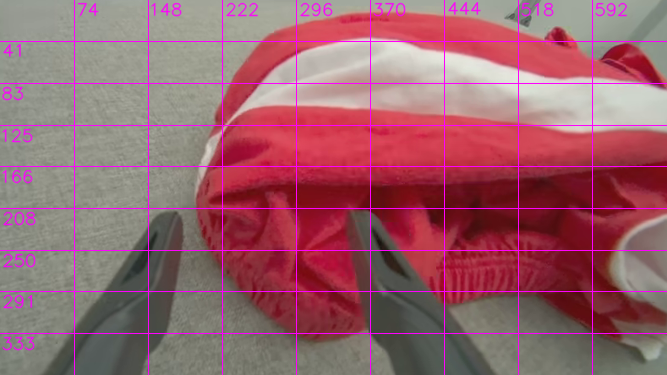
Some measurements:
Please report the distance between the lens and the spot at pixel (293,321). approximately 12.4 centimetres
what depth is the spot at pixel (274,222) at approximately 10.7 centimetres
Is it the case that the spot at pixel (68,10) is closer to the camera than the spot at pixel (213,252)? nope
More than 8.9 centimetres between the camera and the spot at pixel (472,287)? yep
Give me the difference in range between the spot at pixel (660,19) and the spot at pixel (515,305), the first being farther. approximately 86.9 centimetres
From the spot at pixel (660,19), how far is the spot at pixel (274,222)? approximately 128.0 centimetres
